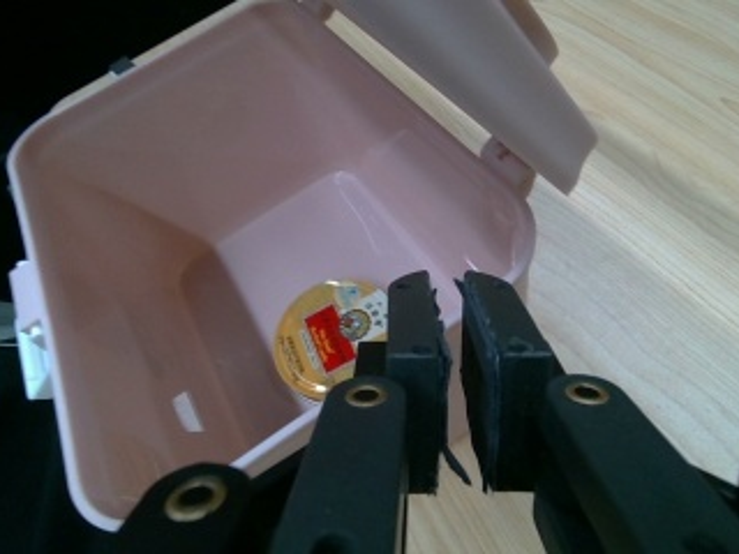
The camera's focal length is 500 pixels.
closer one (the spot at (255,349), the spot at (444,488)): spot at (444,488)
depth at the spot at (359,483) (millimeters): 55
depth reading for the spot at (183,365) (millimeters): 273
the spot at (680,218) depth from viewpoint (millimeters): 274
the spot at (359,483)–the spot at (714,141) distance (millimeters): 338
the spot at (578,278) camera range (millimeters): 273
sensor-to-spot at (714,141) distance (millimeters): 294
